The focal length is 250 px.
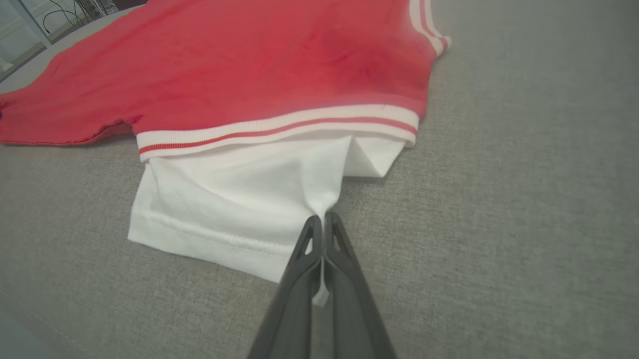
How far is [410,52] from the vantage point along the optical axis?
0.447ft

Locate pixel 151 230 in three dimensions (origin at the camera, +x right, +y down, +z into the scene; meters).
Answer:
(-0.086, 0.027, 0.125)

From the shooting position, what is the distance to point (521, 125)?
0.375ft

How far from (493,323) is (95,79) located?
34.3 cm

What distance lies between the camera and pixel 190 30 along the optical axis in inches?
9.60

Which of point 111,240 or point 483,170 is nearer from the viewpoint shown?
point 483,170

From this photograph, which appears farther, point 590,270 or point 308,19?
point 308,19

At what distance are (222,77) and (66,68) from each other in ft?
0.746

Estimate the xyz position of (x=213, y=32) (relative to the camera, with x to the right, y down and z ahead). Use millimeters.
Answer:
(-100, -138, 230)

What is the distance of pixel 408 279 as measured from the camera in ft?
0.301

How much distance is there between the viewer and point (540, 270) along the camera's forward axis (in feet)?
0.274

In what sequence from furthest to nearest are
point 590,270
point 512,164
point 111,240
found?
point 111,240 > point 512,164 > point 590,270

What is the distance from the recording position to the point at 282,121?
0.139m

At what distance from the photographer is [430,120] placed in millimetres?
125

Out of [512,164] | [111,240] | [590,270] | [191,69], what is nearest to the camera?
[590,270]

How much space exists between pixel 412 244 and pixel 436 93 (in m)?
0.086

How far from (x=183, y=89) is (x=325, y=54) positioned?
0.353 ft

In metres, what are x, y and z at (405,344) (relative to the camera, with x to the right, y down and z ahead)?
(0.029, 0.056, 0.082)

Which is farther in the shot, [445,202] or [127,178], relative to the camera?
[127,178]

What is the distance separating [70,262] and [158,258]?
6.4 centimetres

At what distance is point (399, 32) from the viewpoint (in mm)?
150

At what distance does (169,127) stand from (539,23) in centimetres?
24.8

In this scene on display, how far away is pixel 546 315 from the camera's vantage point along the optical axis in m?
0.076
